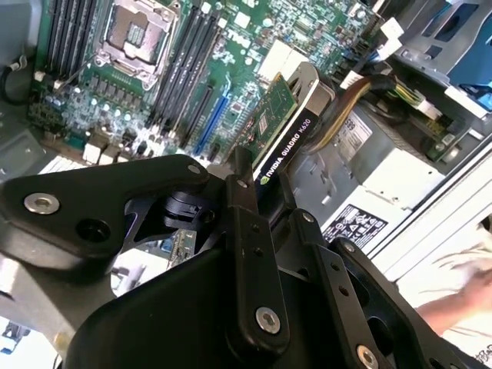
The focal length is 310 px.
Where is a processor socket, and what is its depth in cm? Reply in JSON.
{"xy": [139, 30], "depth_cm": 32.4}
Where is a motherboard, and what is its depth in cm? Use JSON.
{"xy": [141, 78], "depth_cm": 34.9}
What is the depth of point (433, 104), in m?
0.30
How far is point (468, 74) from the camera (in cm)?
23.4
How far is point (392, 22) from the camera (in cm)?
27.8
